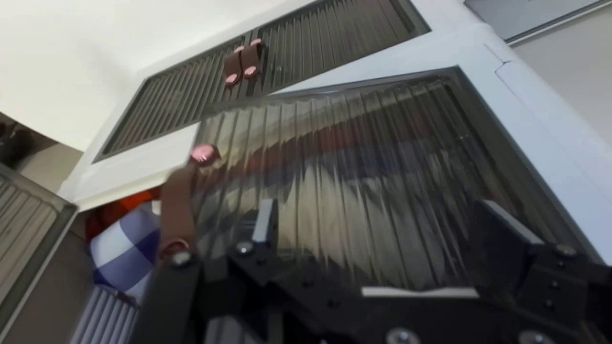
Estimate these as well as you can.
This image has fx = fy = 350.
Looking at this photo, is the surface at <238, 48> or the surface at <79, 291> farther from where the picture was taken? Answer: surface at <238, 48>
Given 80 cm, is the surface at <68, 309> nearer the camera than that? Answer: yes
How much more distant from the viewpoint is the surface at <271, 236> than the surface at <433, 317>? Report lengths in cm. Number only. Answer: 4.0
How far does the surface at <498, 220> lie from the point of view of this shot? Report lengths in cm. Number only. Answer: 13.8
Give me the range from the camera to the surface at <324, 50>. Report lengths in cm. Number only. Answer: 38.3
